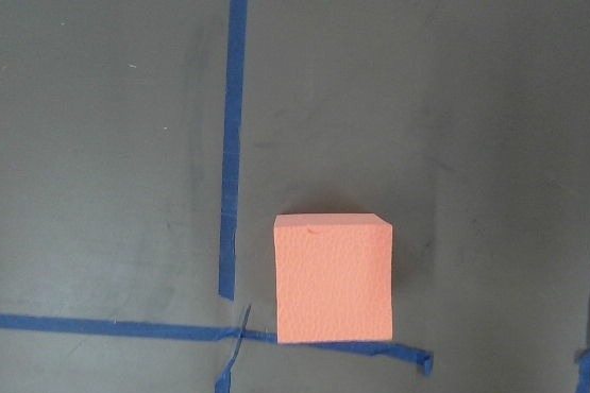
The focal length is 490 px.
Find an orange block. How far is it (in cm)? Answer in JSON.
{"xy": [333, 257], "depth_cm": 24.4}
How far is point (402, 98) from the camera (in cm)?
28.9
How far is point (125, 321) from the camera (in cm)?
31.1
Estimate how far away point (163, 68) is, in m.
0.285
